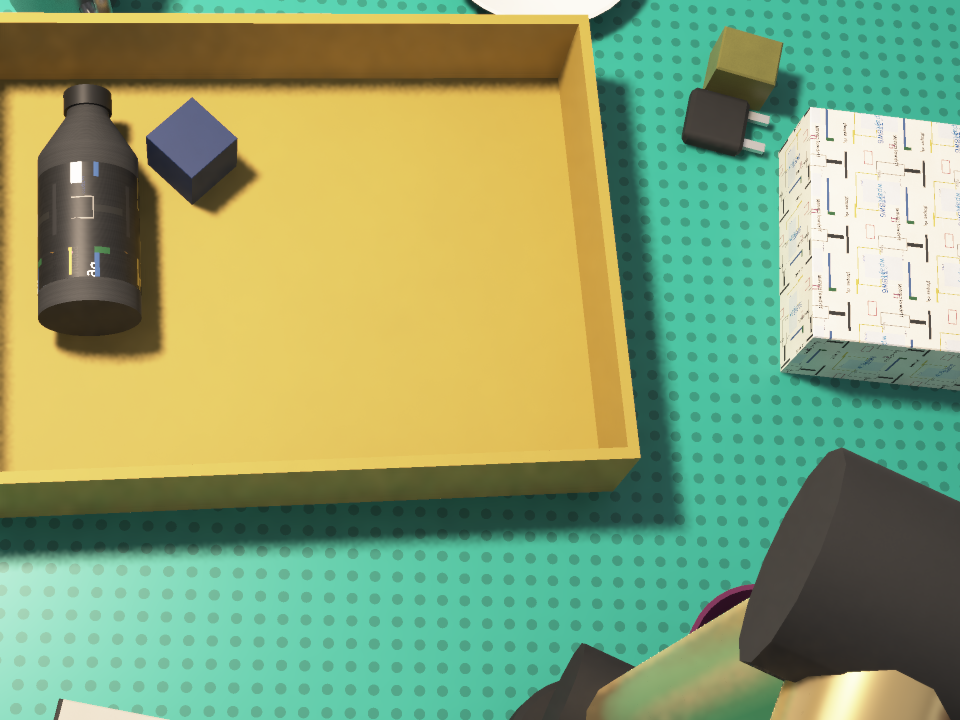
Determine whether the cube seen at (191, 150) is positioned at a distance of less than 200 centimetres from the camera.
Yes
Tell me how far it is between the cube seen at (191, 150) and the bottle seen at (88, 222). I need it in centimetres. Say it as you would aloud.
Nine centimetres
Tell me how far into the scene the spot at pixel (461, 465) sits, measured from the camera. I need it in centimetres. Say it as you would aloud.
One hundred two centimetres
